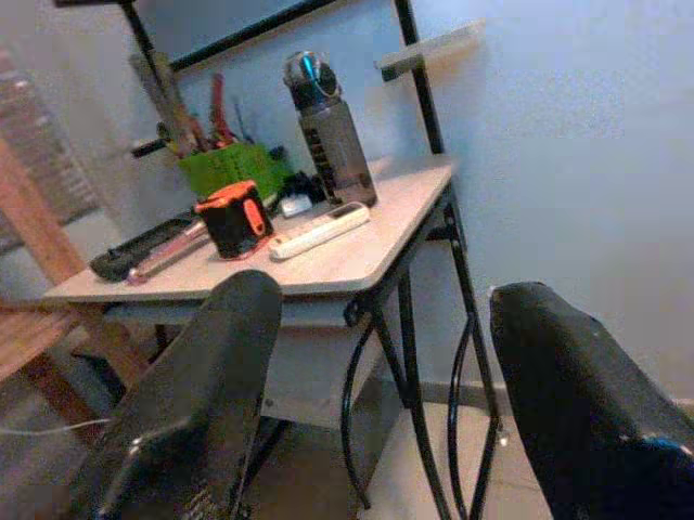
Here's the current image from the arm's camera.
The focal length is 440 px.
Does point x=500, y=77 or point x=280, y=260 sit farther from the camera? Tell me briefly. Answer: Point x=500, y=77 is more distant.
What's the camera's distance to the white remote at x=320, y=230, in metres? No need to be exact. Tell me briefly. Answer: It's 0.57 m away.
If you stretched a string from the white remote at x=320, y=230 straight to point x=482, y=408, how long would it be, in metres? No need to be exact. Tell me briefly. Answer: Looks like 0.75 m.
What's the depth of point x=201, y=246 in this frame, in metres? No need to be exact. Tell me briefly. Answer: Close to 0.74 m.
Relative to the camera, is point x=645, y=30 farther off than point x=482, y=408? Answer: no
